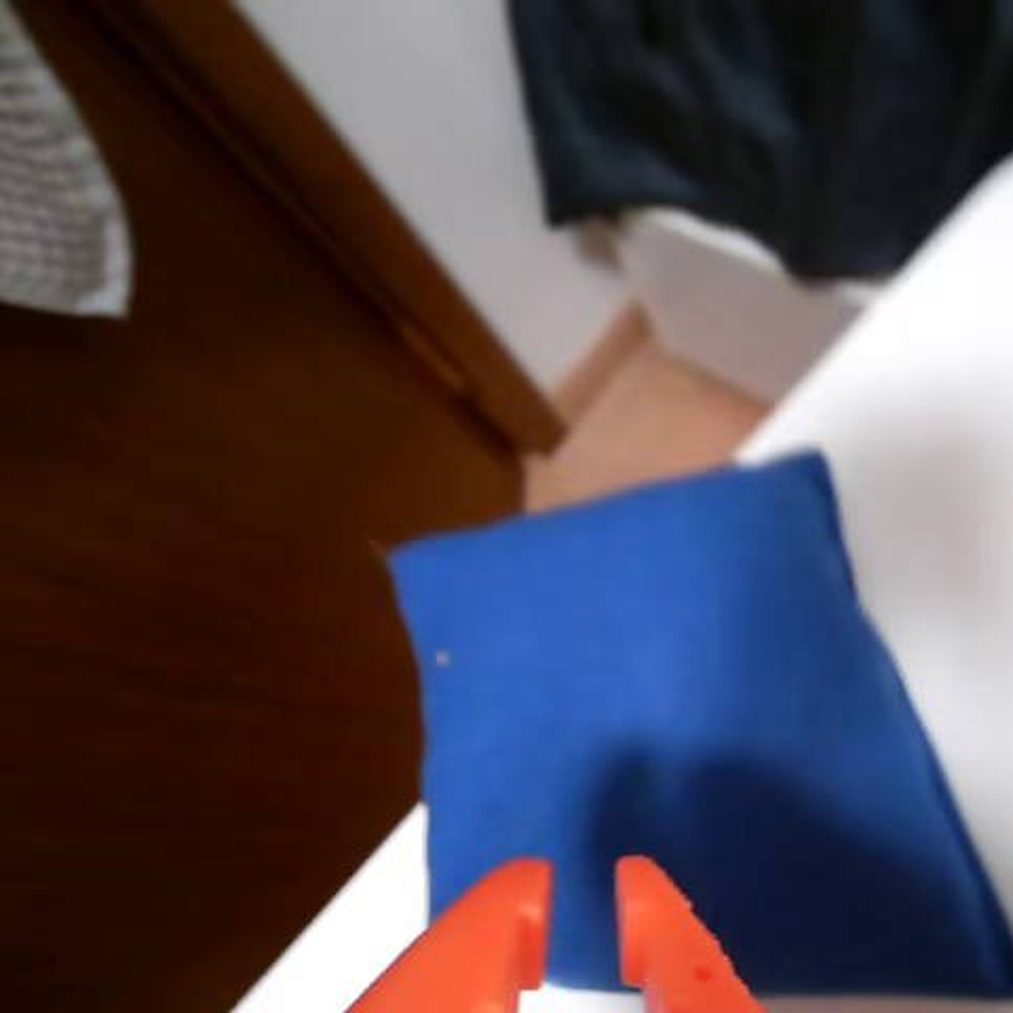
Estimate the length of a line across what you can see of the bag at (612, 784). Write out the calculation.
Physical size ~ 9.3 cm
Opposite edges: (430, 821), (918, 723)
Size in pixels = sqrt((918 - 430)**2 + (821 - 723)**2) = 498 px
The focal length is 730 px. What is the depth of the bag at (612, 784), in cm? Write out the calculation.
Distance = focal length * physical size / size in pixels = 730 * 9.3 / 498 = 13.6 cm
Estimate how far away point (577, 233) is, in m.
0.69
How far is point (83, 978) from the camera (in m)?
0.36
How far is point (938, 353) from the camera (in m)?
0.15
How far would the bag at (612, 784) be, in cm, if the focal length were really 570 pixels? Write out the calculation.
Distance = focal length * physical size / size in pixels = 570 * 9.3 / 498 = 10.6 cm
